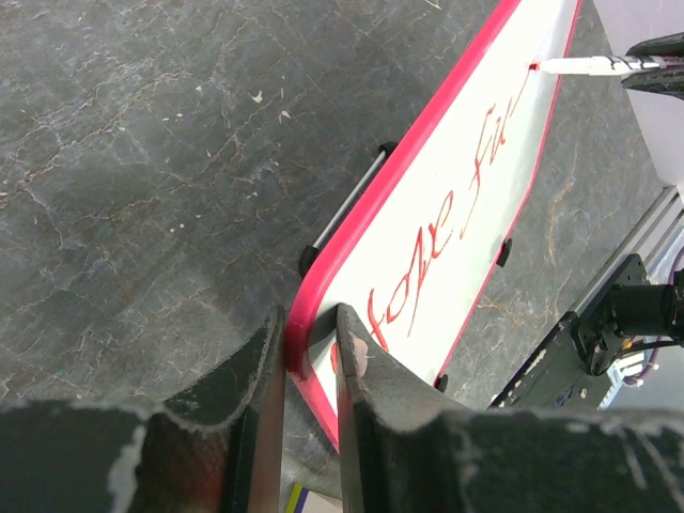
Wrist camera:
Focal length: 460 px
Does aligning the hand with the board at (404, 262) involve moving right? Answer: yes
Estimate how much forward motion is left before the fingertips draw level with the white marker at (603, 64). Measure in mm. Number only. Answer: 159
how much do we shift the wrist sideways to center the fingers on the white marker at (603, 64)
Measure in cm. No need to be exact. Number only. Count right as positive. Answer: 16
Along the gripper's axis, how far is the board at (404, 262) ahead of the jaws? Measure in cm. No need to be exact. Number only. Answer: 4
